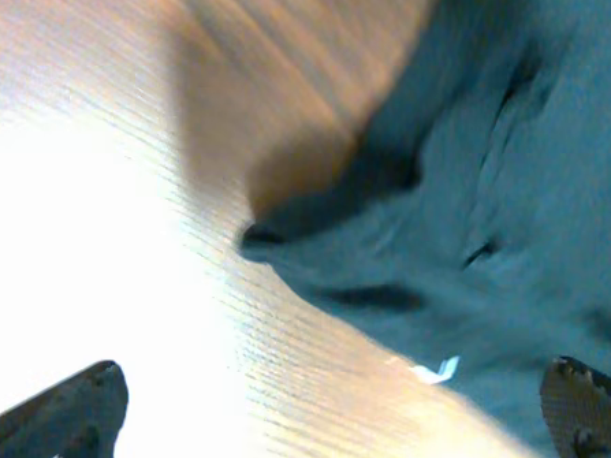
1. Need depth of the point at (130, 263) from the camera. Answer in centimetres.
19.5
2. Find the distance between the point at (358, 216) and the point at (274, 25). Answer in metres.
0.093
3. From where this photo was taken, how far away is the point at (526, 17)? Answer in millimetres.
207
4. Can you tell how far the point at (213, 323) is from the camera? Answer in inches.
8.4
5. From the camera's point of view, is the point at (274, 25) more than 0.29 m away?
Nope.
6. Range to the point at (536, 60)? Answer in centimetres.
21.5
